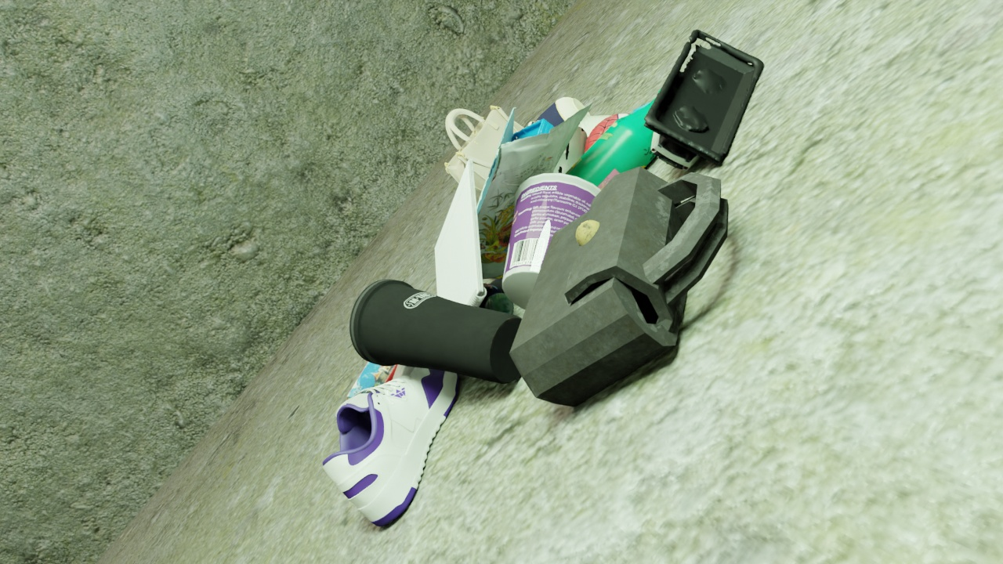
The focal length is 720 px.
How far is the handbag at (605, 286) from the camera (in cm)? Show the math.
Opposite edges: (682, 176), (576, 406)
Actual size across the line of sight ≈ 21.7 cm
Apparent size = √((682 − 576)² + (406 − 176)²) = 253 px
Distance from the camera = focal length × actual size ÷ apparent size = 720 × 21.7 ÷ 253 = 61.8 cm
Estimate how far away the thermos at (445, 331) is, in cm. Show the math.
Opposite edges: (350, 317), (513, 342)
Actual size across the line of sight ≈ 18.7 cm
Apparent size = √((513 − 350)² + (342 − 317)²) = 165 px
Distance from the camera = focal length × actual size ÷ apparent size = 720 × 18.7 ÷ 165 = 81.6 cm
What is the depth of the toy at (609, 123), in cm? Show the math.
Opposite edges: (585, 141), (650, 104)
Actual size across the line of sight ≈ 10.2 cm
Apparent size = √((650 − 585)² + (141 − 104)²) = 75 px
Distance from the camera = focal length × actual size ÷ apparent size = 720 × 10.2 ÷ 75 = 97.9 cm
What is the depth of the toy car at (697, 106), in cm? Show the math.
Opposite edges: (730, 45), (672, 164)
Actual size across the line of sight ≈ 14.9 cm
Apparent size = √((730 − 672)² + (164 − 45)²) = 132 px
Distance from the camera = focal length × actual size ÷ apparent size = 720 × 14.9 ÷ 132 = 81.3 cm
